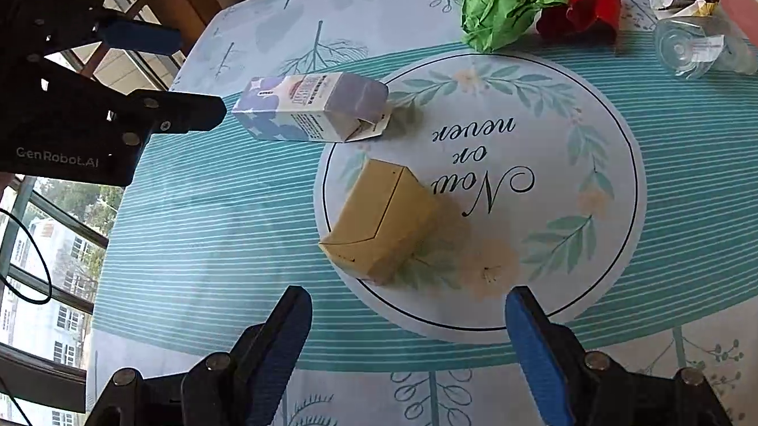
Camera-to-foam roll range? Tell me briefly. No foam roll in view, so I can't say.
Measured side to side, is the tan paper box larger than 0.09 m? No
